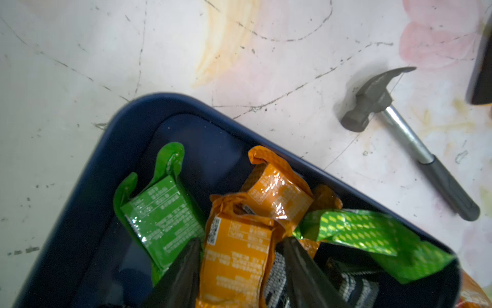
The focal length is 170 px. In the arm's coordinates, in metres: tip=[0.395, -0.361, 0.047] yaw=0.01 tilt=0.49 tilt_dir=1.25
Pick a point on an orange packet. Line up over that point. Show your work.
Orange packet: at (233, 261)
Going straight down, the gripper lands at: (242, 247)
Gap right in the image ~ -0.007 m
Gap up in the image ~ 0.001 m
Image right, in the arm's axes = (cos(yaw), sin(yaw)) = (cos(0.01), sin(0.01)) = (1.000, 0.010)
Image up, in the arm's axes = (-sin(yaw), cos(yaw)) = (-0.010, 1.000)
Move = gap right * image right + gap up * image up = -0.007 * (1.000, 0.010) + 0.001 * (-0.010, 1.000) = (-0.007, 0.001) m
New position = tip + move = (0.395, -0.361) + (-0.007, 0.001) = (0.388, -0.360) m
Length of the move = sqrt((-0.007)**2 + 0.001**2) = 0.007 m
Lined up before the move (within 0.02 m)? 0.007 < 0.02, so yes
